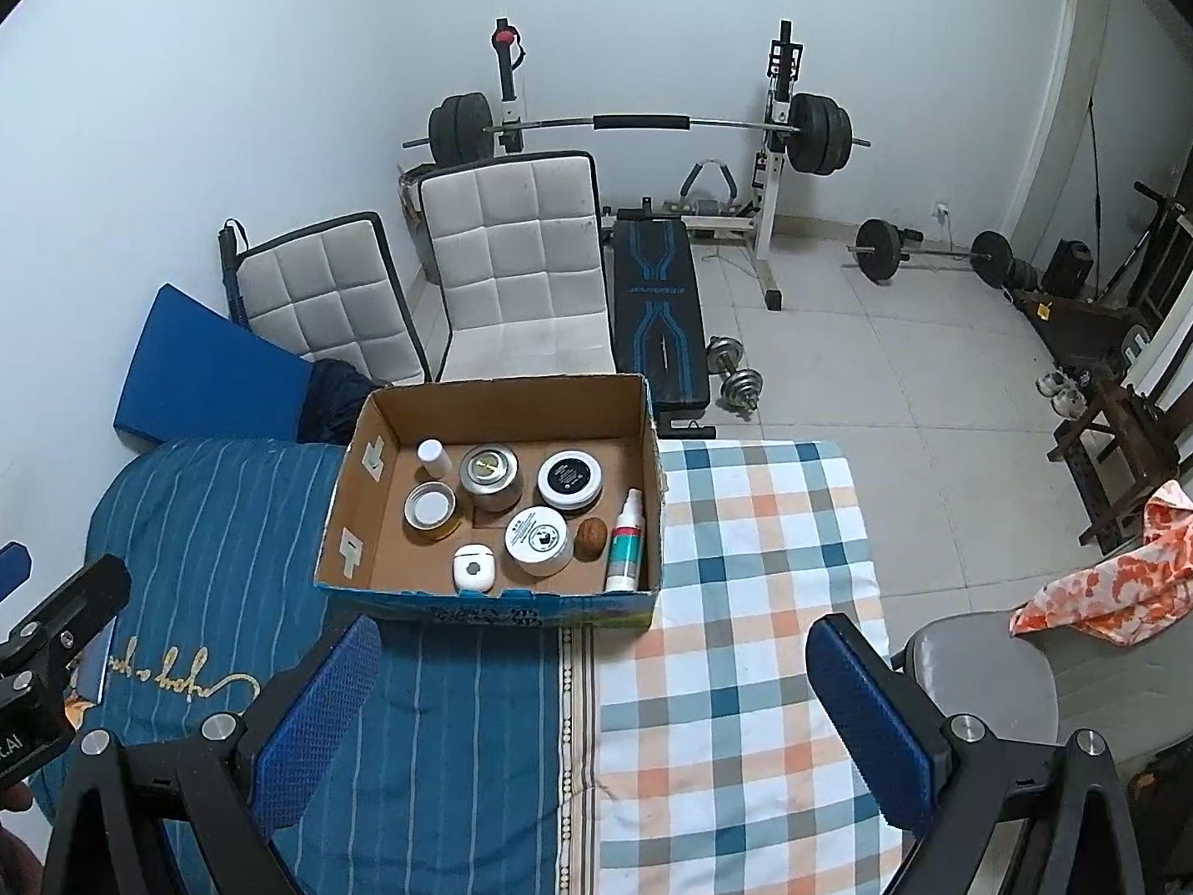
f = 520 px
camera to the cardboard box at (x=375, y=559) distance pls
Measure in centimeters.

56 centimeters

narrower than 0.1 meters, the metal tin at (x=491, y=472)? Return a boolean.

true

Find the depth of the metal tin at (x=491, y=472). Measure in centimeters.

56 centimeters

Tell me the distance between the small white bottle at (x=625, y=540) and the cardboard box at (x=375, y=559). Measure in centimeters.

29 centimeters

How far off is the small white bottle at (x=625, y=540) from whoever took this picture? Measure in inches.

21 inches

